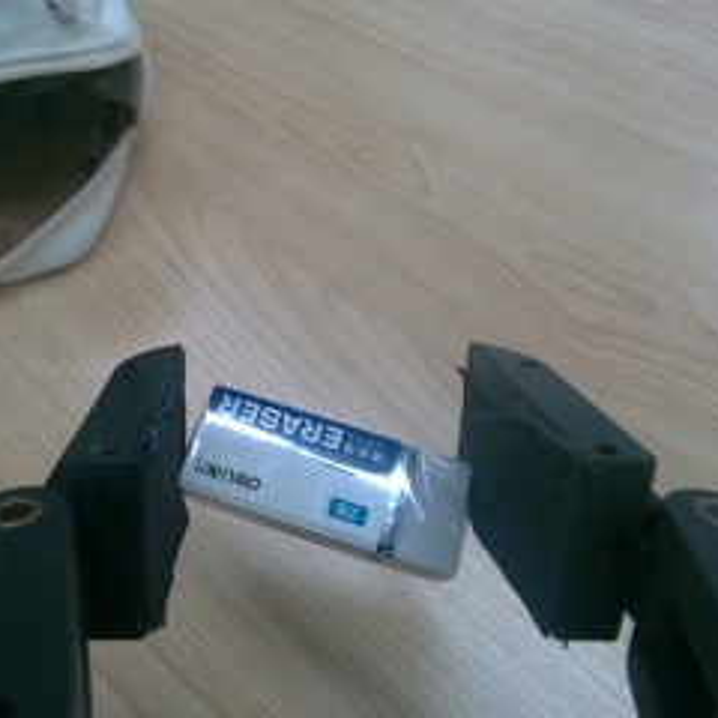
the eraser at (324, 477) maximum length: 0.036m.
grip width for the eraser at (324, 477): 0.015m.
